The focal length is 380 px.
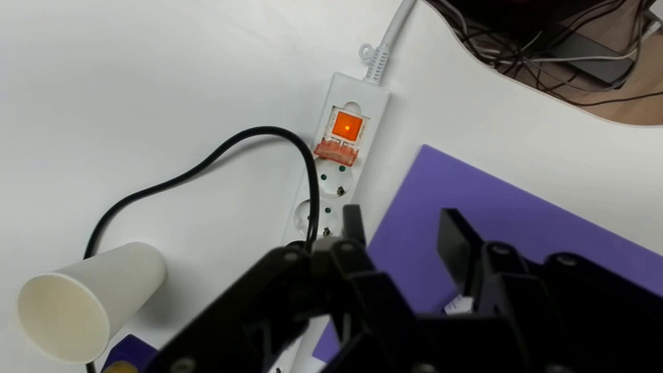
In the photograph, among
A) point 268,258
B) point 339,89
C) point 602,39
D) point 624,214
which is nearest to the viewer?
point 268,258

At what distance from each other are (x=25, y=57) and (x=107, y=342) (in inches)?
11.89

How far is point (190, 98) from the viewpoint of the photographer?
0.374 m

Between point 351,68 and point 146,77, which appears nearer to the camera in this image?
point 351,68

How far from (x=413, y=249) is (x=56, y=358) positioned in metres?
0.329

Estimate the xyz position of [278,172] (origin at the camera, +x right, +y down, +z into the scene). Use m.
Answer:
(-0.055, -0.016, 0.379)

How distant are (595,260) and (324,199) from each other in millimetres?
255

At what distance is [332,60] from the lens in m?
0.345

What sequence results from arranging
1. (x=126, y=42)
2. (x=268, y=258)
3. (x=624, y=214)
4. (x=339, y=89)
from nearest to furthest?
(x=268, y=258)
(x=339, y=89)
(x=624, y=214)
(x=126, y=42)

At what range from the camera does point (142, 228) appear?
419 millimetres

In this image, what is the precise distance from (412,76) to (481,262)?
0.813 feet

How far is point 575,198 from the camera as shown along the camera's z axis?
340mm

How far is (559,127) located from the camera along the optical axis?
0.330m

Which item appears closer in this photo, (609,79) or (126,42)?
(126,42)

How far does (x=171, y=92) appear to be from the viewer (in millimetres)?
376

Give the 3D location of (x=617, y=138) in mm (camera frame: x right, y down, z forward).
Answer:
(243, -43, 325)

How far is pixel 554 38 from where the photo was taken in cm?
93.7

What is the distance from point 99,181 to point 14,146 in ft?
0.347

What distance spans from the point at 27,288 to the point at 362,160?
29.5cm

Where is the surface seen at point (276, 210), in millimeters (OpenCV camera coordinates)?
(-58, 22, 388)

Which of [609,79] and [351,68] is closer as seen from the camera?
[351,68]

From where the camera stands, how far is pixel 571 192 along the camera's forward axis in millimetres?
340

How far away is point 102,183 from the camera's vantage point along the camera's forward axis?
413 millimetres
